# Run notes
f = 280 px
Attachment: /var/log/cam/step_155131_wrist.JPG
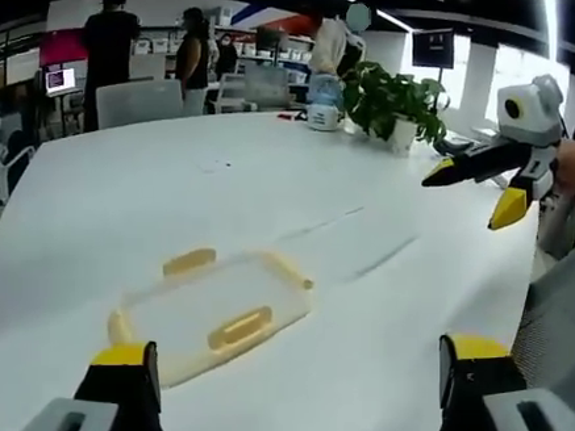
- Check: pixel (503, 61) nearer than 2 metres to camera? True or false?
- False.
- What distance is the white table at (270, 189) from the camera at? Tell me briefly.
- Somewhere near 0.495 metres.
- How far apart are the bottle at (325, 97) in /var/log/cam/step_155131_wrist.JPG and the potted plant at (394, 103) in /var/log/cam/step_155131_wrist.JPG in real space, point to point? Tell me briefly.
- approx 0.274 metres
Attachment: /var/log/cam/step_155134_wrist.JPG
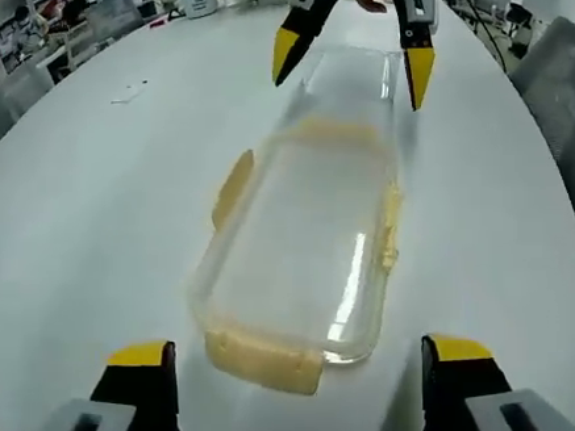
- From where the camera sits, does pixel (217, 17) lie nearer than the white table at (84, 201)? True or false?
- False.
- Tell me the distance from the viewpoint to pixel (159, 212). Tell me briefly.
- Roughly 0.206 metres.
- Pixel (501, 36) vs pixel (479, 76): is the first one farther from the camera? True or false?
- True.
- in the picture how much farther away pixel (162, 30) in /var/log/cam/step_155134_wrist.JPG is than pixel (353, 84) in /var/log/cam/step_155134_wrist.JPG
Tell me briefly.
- Looks like 0.364 metres.
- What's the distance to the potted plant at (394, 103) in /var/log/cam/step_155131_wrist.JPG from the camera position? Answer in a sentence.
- It's about 0.743 metres away.
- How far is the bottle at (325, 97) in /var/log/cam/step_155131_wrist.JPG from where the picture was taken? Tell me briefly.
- Approximately 0.929 metres.
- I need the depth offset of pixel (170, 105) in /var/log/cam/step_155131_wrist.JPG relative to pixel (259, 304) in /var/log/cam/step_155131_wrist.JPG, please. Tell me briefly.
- 0.879 metres, approximately.
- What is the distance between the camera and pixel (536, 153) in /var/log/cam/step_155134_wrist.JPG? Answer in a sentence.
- It's roughly 0.208 metres from the lens.
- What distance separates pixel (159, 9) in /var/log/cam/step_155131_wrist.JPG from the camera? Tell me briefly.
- 3.340 metres or so.
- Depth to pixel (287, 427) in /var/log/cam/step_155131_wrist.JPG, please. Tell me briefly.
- 0.158 metres from the camera.
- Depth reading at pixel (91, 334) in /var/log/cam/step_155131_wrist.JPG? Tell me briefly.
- Close to 0.195 metres.
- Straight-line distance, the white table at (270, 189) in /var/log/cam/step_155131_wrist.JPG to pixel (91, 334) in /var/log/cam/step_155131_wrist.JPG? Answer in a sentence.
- That's roughly 0.371 metres.
